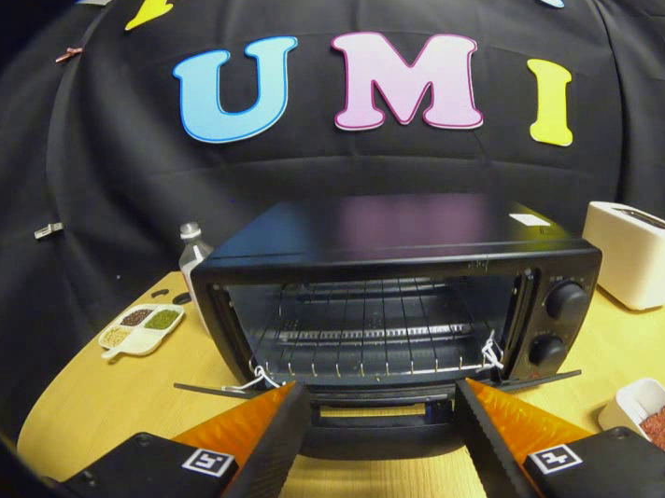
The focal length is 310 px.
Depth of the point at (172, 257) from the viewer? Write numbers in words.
Seventy-nine centimetres.
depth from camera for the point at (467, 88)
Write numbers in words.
Fifty-eight centimetres.
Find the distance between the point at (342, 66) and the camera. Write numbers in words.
Fifty-nine centimetres.
